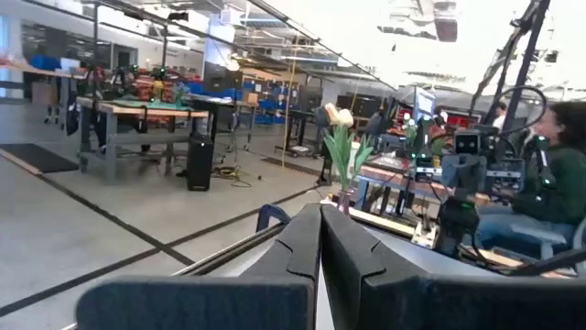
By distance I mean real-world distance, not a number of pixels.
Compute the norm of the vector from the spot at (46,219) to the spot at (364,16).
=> 16.2 feet
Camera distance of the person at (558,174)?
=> 5.3 feet
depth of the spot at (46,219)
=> 7.6 feet
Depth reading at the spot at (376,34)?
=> 16.1 feet
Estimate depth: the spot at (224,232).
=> 8.5 feet
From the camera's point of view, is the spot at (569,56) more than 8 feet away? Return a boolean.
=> true
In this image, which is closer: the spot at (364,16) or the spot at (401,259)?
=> the spot at (401,259)
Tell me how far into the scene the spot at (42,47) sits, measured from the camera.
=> 15.0 feet
